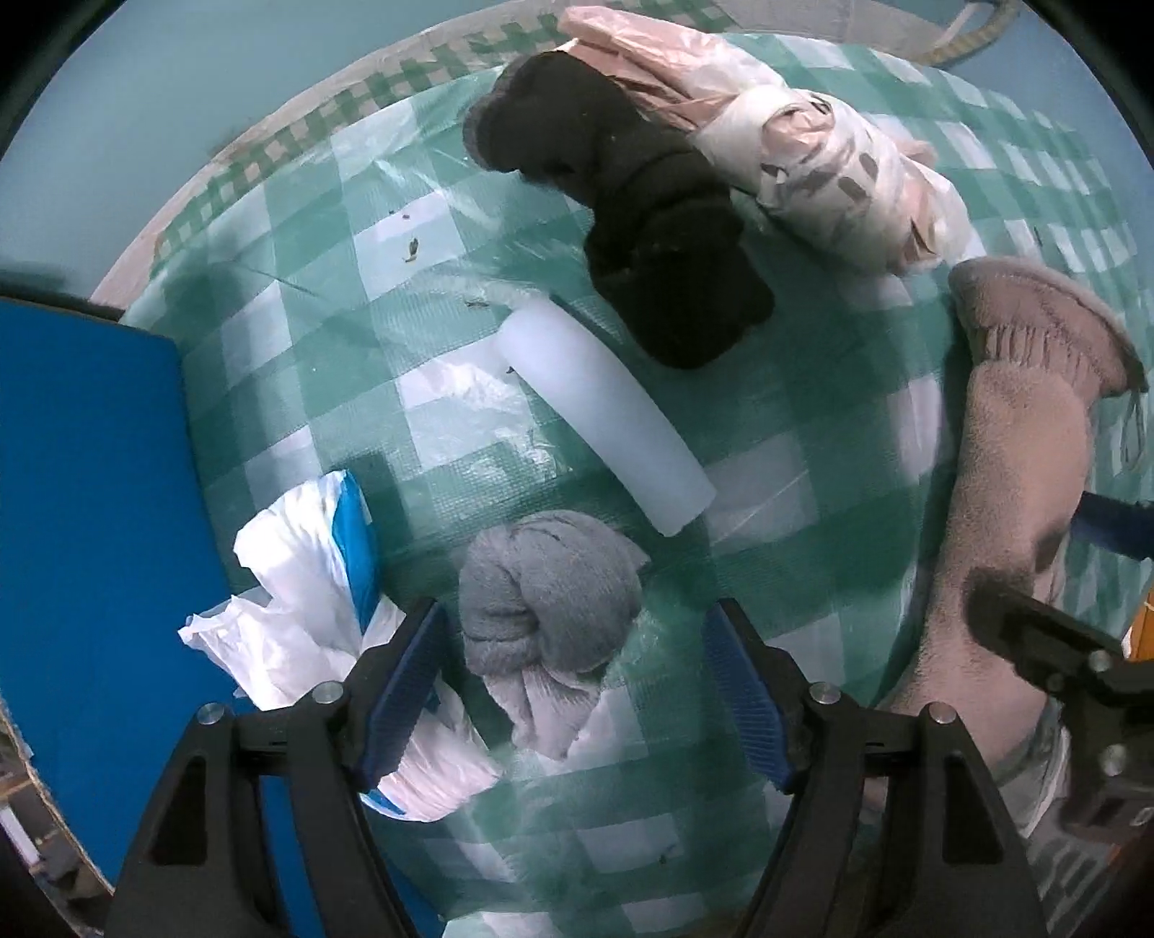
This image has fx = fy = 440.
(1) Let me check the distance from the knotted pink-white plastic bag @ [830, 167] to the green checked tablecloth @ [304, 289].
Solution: 16.4 centimetres
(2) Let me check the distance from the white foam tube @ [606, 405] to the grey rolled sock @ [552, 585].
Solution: 4.6 centimetres
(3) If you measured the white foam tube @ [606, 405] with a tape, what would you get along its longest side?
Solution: 6.9 centimetres
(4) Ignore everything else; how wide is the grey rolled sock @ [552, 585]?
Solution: 4.0 centimetres
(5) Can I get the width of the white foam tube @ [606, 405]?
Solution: 2.0 centimetres
